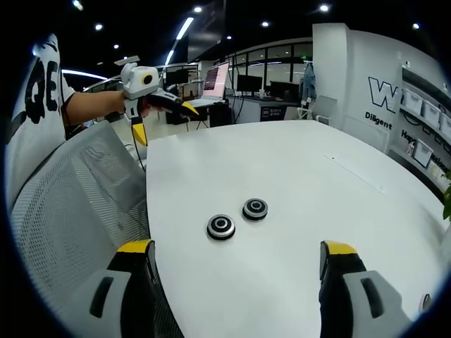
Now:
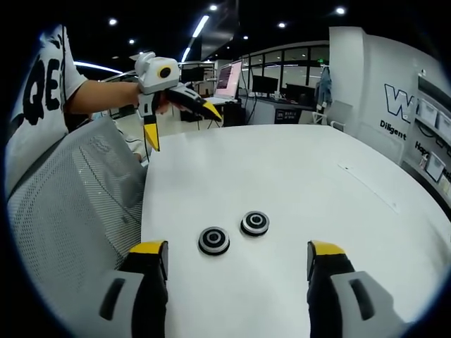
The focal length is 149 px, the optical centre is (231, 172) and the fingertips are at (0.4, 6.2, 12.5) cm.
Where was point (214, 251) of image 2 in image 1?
[222, 235]
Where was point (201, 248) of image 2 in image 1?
[209, 234]
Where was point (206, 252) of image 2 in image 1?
[215, 237]
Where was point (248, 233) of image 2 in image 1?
[249, 217]
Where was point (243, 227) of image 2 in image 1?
[245, 213]
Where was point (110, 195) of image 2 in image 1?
[112, 198]
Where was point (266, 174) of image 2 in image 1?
[259, 167]
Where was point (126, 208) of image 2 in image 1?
[127, 210]
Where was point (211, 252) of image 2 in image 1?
[220, 236]
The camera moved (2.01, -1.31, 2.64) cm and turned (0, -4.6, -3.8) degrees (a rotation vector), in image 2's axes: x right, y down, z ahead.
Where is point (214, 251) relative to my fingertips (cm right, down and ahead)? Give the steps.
Same point in image 1: (222, 235)
Lens distortion: too large to triangulate
Depth by eye ≈ 17.7 cm
Right of the camera ≈ -2.3 cm
Down from the camera ≈ 10.4 cm
From the fingertips = (right, down, depth) - fingertips = (-2.3, 10.4, 17.7) - (0.4, 6.2, 12.5) = (-2.7, 4.2, 5.2) cm
Between the fingers? no
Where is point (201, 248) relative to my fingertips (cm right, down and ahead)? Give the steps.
Same point in image 1: (209, 234)
Lens distortion: too large to triangulate
Depth by eye ≈ 18.5 cm
Right of the camera ≈ -4.2 cm
Down from the camera ≈ 10.6 cm
From the fingertips = (right, down, depth) - fingertips = (-4.2, 10.6, 18.5) - (0.4, 6.2, 12.5) = (-4.6, 4.4, 6.0) cm
Between the fingers? no
